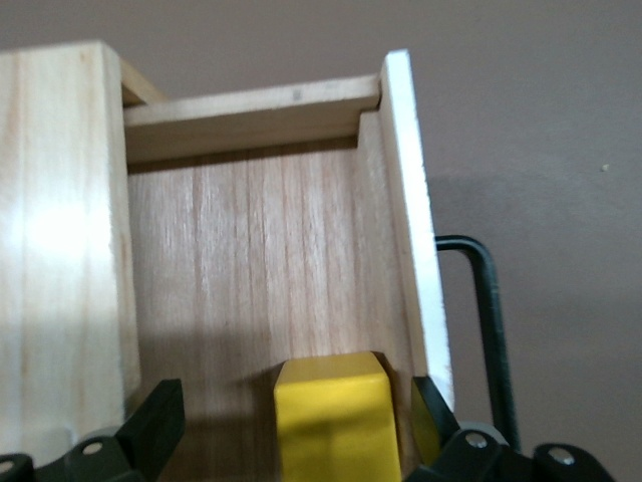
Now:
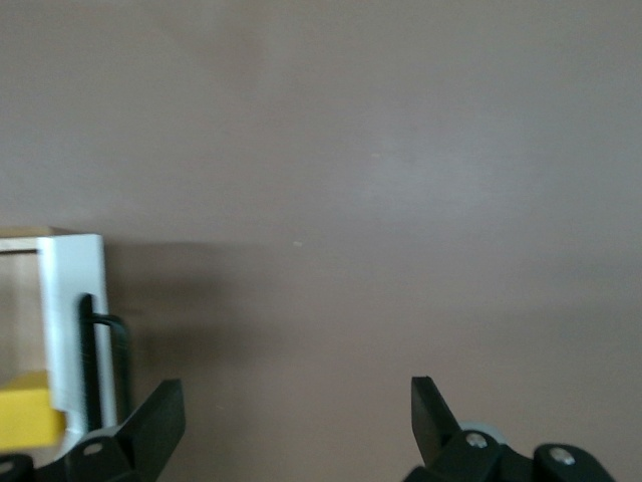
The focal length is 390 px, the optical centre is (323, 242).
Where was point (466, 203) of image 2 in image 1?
out of view
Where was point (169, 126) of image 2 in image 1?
[398, 23]
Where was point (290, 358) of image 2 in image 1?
[612, 353]
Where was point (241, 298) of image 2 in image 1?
[524, 261]
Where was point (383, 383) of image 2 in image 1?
out of view
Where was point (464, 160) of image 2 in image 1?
out of view
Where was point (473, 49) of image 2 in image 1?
out of view
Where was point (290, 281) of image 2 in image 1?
[598, 230]
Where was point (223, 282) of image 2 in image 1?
[495, 238]
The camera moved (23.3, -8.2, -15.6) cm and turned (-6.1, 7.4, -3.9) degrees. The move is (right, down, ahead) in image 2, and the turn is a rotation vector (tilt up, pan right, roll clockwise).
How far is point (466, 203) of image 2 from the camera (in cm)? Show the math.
Match in image 1: out of view, so can't triangulate
Estimated depth ≈ 51.4 cm
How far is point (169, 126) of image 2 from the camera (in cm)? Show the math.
Match in image 1: (398, 23)
Lens distortion: small
Without the rotation = (398, 23) rotated by (6.1, -7.4, 3.9) degrees = (367, -26)
Parallax in x = 367 - 169 = 198 px
Pixels from centre = 367 - 323 = 44 px
Depth = (focal length * move right - pixels from centre * move ahead) / parallax = (390 * 23.3 - 44 * (-15.6)) / 198 = (9087 - (-686.4)) / 198 = 9773.4 / 198 = 49.4 cm
